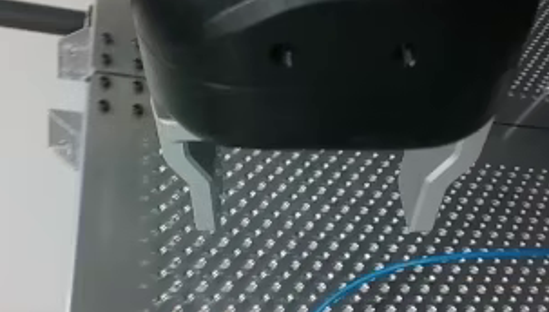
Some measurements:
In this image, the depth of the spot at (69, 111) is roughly 50.4 cm.
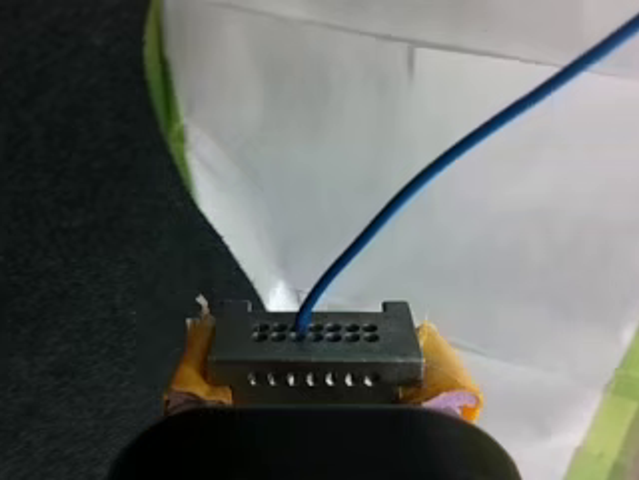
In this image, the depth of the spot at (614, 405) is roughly 46.5 cm.
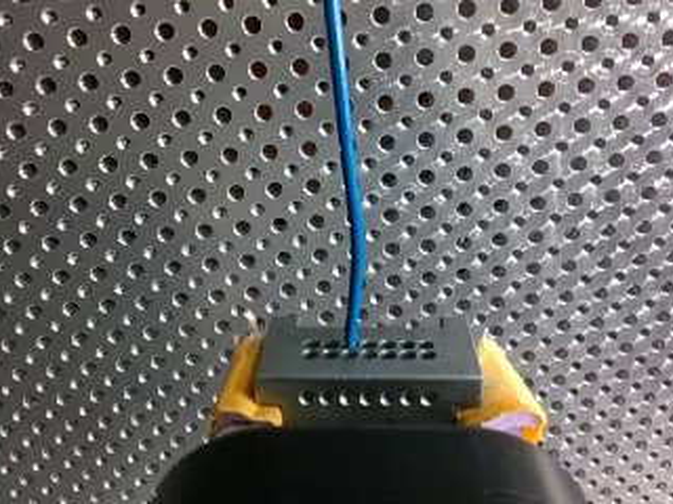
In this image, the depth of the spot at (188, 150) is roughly 32.6 cm.
